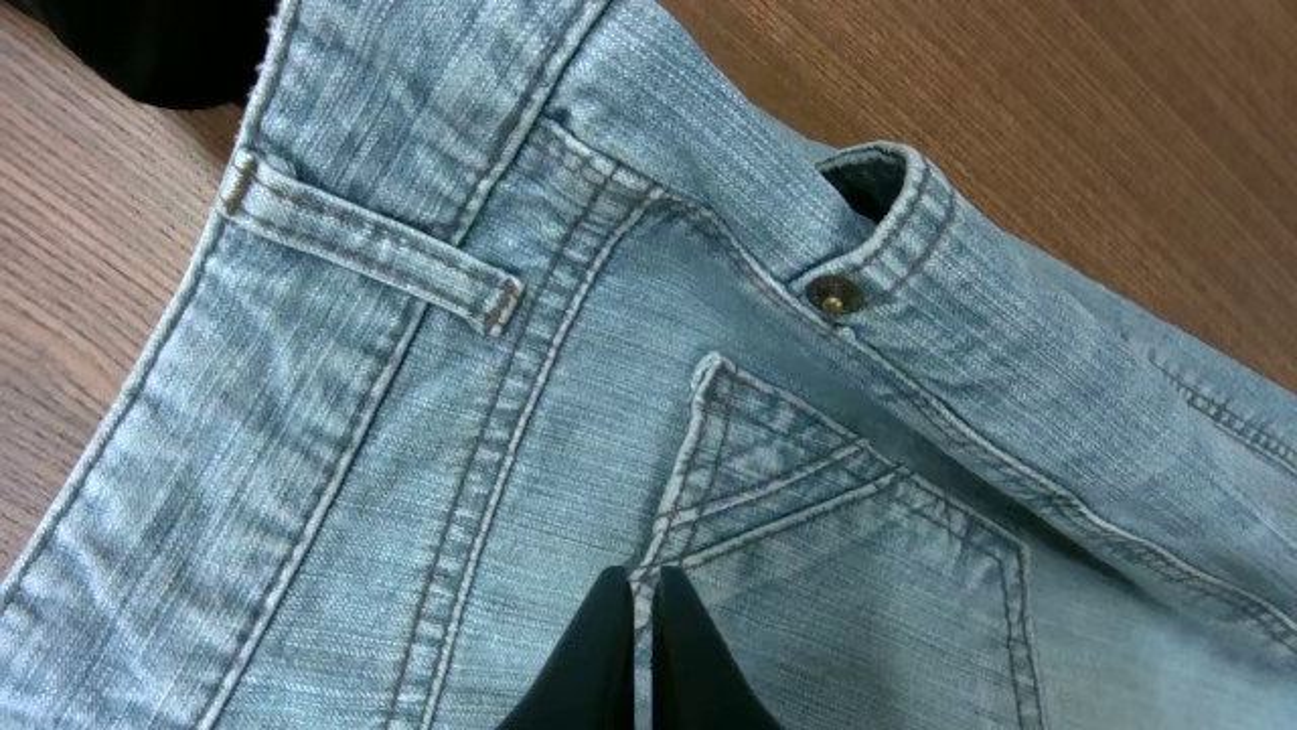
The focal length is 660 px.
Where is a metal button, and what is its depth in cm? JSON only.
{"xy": [835, 293], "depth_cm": 13.4}
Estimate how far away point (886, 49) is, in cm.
20.8
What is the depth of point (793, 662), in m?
0.192
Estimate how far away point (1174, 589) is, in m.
0.216
